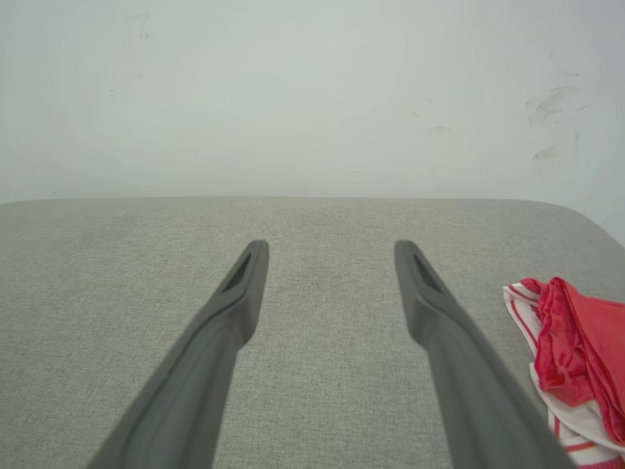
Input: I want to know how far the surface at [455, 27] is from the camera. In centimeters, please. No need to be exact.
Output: 51 centimeters.
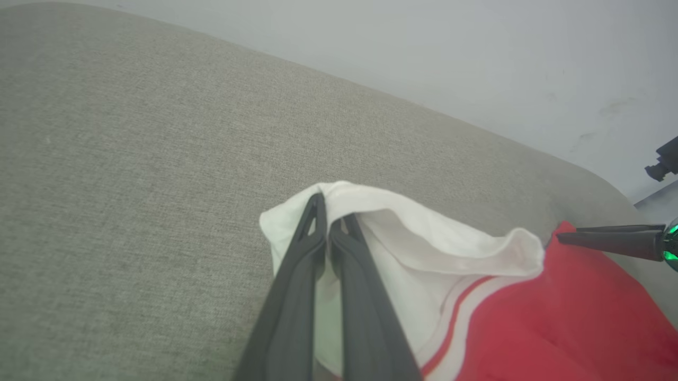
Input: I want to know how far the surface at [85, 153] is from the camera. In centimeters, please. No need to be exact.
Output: 17 centimeters.
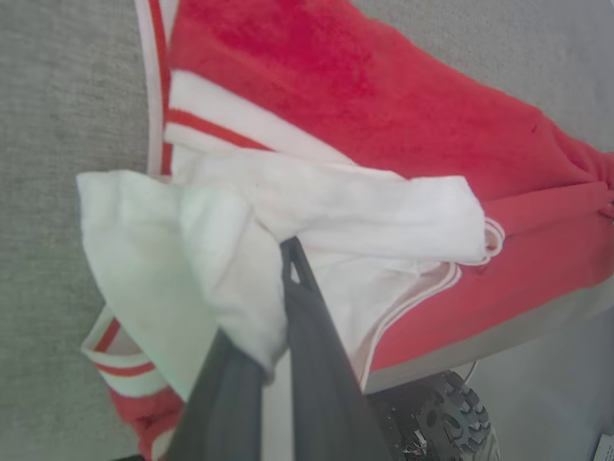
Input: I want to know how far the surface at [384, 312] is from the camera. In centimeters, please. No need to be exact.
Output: 15 centimeters.
